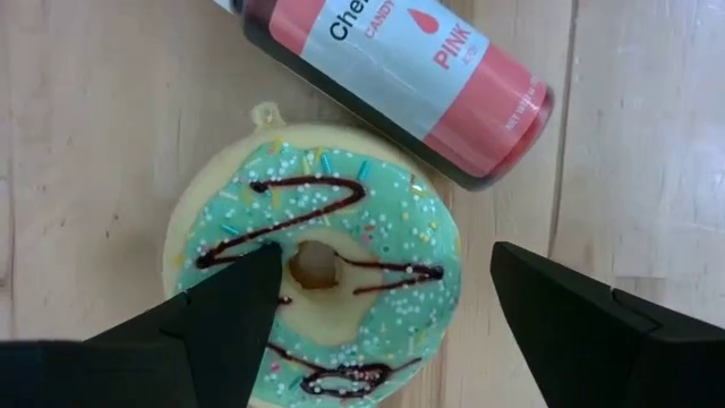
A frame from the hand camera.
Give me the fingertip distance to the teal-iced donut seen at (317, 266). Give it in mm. Around 24mm, I'd say.
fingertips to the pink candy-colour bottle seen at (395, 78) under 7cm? Yes
